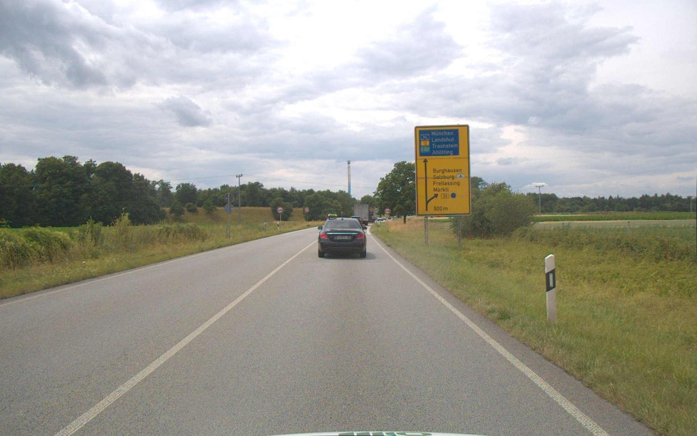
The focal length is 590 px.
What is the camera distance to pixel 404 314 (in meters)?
9.35

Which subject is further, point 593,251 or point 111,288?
point 593,251

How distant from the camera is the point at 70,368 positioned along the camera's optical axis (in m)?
6.00

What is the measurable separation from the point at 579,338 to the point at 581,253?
55.1ft

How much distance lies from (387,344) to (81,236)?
21369 millimetres

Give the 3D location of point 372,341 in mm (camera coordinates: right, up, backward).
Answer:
(230, -1527, -7400)

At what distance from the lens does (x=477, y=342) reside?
23.9ft

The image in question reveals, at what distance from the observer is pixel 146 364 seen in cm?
615

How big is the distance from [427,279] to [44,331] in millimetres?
9098

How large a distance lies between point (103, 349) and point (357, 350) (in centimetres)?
301

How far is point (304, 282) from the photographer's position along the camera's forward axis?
14.1 metres

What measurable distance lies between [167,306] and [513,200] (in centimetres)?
2848

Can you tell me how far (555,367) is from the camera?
243 inches

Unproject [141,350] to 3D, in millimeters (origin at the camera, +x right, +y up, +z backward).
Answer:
(-2450, -1492, -6745)

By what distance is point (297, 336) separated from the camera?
754cm

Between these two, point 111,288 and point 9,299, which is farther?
point 111,288

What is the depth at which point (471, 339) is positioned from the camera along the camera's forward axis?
753cm

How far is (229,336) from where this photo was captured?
7.53m

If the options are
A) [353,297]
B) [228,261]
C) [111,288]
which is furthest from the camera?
[228,261]

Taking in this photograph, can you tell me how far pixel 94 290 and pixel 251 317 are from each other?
5.13m

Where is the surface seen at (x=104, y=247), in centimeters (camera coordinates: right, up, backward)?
(-1170, -147, -2751)

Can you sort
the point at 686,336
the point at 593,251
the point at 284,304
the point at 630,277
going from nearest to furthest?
the point at 686,336, the point at 284,304, the point at 630,277, the point at 593,251

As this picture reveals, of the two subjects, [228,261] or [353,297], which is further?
[228,261]
